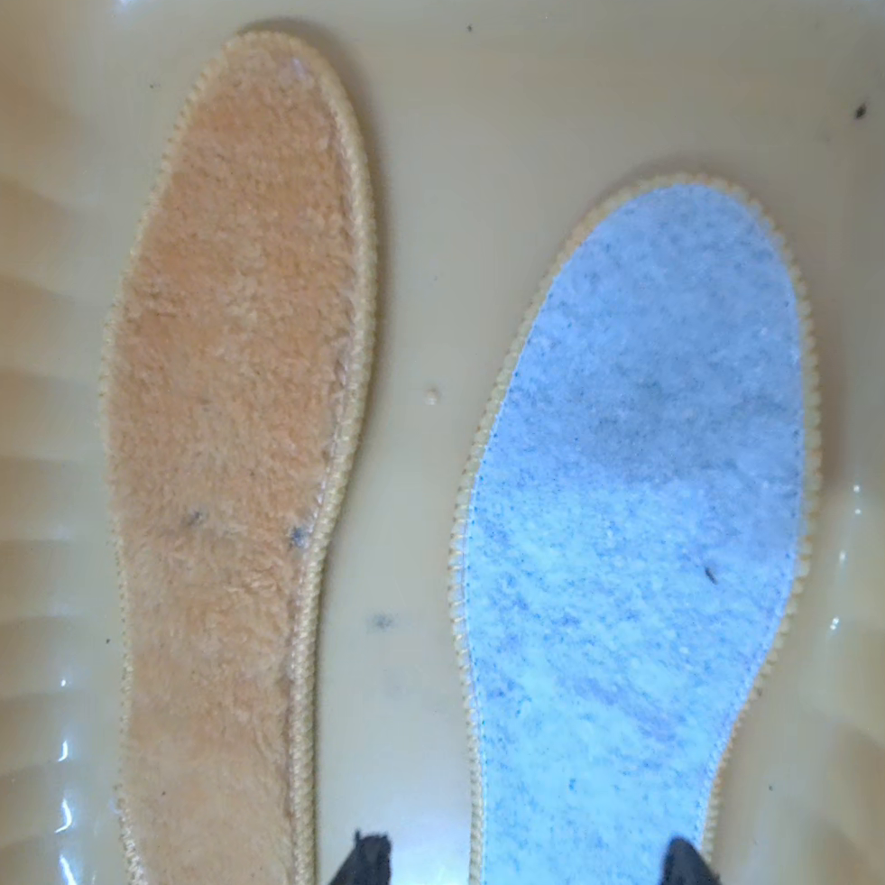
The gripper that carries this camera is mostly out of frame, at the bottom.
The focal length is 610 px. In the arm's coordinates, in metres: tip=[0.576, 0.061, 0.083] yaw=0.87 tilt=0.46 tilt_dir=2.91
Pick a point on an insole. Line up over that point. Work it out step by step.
Insole: at (637, 500)
Going straight down, the gripper lands at: (568, 728)
Gap right in the picture: about 0.015 m
Gap up in the picture: about 0.052 m
Picture right, in the arm's axes = (cos(yaw), sin(yaw)) = (cos(0.87), sin(0.87)) = (0.645, 0.764)
Picture up, in the arm's axes = (-sin(yaw), cos(yaw)) = (-0.764, 0.645)
Move = gap right * picture right + gap up * picture up = 0.015 * (0.645, 0.764) + 0.052 * (-0.764, 0.645) = (-0.030, 0.045) m
Target = tip + move = (0.576, 0.061) + (-0.030, 0.045) = (0.546, 0.106) m
Length of the move = sqrt((-0.030)^2 + 0.045^2) = 0.054 m
Already lined up (within 0.02 m)? 0.054 >= 0.02, so no
